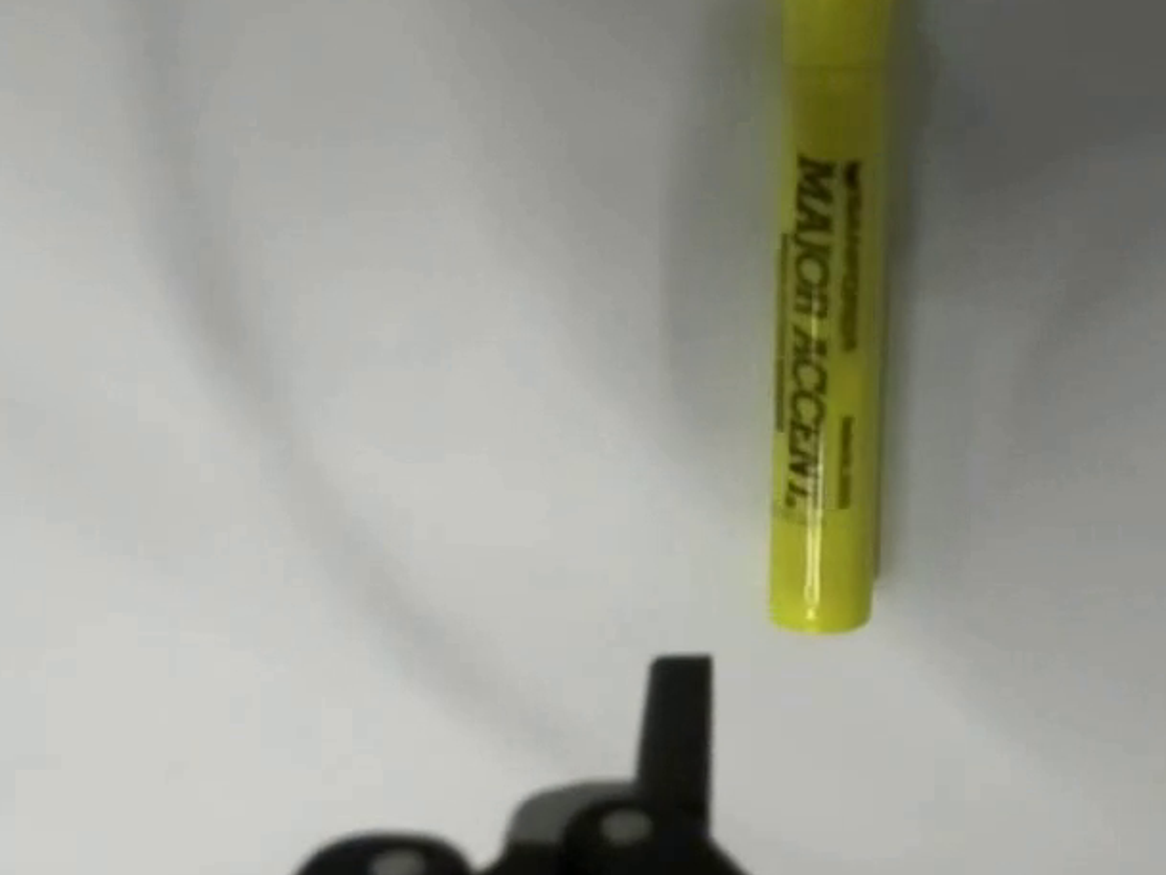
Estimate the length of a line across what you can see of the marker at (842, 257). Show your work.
Physical span ≈ 1.7 cm
Edges: (776, 257), (887, 257)
Apparent span = 887 - 776 = 111 px
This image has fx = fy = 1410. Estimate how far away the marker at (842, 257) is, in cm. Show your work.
Distance from the camera = focal length * physical span / apparent span = 1410 * 1.7 / 111 = 21.6 cm
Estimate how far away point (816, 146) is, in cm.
21.2
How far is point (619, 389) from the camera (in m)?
0.237
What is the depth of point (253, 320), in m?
0.233
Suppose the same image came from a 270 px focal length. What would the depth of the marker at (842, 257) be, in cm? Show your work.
Distance from the camera = focal length * physical span / apparent span = 270 * 1.7 / 111 = 4.1 cm
